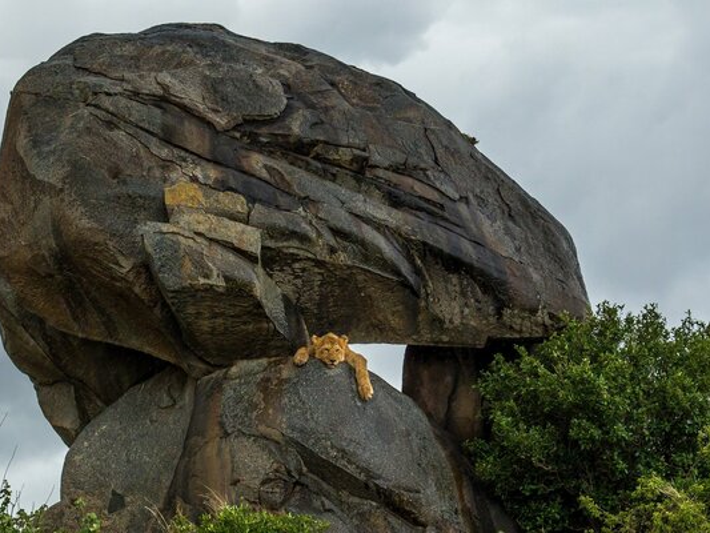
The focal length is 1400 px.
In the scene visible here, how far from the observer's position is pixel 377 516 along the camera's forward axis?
959 inches

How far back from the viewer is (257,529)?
20.0 metres

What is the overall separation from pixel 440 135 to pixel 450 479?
7.40 m

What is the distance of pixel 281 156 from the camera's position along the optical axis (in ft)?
86.6

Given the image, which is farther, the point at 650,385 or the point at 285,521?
the point at 650,385

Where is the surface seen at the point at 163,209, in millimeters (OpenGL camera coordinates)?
(-3336, 985, -24339)

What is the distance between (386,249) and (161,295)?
15.2ft

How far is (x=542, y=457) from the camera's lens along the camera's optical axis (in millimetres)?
26538

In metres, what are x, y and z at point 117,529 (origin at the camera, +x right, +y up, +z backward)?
(-4.06, -4.50, -23.94)

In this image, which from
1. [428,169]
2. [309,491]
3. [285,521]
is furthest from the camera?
[428,169]

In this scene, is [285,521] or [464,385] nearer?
[285,521]

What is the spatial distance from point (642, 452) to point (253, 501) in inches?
302

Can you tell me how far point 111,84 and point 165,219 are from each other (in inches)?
118

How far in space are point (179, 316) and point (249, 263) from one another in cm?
151

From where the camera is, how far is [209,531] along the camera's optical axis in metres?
20.1

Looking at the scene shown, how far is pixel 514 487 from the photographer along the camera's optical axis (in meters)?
27.4

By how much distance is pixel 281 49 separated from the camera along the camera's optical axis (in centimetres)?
2912

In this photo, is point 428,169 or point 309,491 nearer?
point 309,491

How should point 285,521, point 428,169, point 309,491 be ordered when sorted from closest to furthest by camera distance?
point 285,521 → point 309,491 → point 428,169

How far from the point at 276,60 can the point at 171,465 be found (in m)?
8.21

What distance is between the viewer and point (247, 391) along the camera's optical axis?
24.6m

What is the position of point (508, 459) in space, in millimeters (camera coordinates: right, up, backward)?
(2976, -3739, -27222)

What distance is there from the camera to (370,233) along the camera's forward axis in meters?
26.3
